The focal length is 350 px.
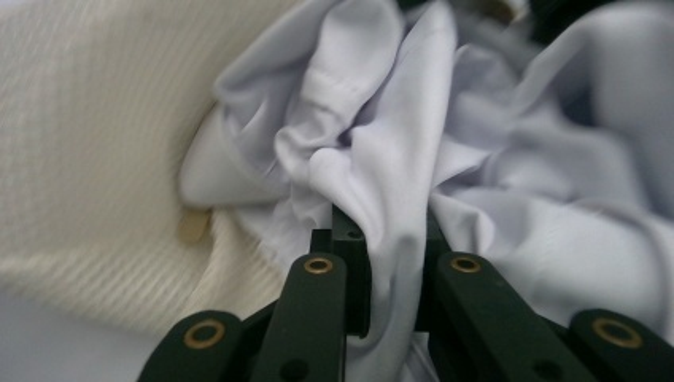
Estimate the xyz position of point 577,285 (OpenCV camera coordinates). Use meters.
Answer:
(0.056, 0.022, 0.079)

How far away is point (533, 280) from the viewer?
8.1cm

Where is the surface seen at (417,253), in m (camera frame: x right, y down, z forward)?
(0.018, 0.014, 0.078)

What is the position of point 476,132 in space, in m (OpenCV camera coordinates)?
(0.043, -0.018, 0.107)

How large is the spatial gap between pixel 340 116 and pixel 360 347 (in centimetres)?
5.9

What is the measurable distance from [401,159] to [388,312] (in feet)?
0.120

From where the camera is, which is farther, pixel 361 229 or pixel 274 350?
pixel 361 229

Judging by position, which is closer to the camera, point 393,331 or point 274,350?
point 274,350

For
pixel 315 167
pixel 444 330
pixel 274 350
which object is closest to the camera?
pixel 274 350

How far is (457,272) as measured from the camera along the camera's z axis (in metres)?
0.069

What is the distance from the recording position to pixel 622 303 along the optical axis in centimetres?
7.8

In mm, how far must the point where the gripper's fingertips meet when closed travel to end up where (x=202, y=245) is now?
74

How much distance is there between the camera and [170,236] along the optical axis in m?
0.141

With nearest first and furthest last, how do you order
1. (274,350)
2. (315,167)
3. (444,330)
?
1. (274,350)
2. (444,330)
3. (315,167)

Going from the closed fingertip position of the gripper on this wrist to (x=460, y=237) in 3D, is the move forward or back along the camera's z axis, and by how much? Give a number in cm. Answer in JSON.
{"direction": "back", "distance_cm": 2.5}

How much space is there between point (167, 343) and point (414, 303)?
0.050 m

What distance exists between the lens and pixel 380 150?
0.290 feet

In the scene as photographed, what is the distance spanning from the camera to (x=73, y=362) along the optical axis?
0.113 metres

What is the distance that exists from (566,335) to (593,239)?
0.035 metres

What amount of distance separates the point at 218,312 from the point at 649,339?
7.3 cm

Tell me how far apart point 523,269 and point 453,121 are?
0.050m

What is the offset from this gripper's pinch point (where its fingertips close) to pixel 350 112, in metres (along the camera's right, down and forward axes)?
(-0.006, -0.029, -0.019)

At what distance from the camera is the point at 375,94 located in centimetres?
9.6

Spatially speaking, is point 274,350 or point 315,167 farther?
point 315,167

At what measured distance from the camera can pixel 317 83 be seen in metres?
0.096

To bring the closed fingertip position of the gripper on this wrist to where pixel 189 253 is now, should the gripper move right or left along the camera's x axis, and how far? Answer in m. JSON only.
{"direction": "left", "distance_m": 0.069}

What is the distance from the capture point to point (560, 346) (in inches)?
2.02
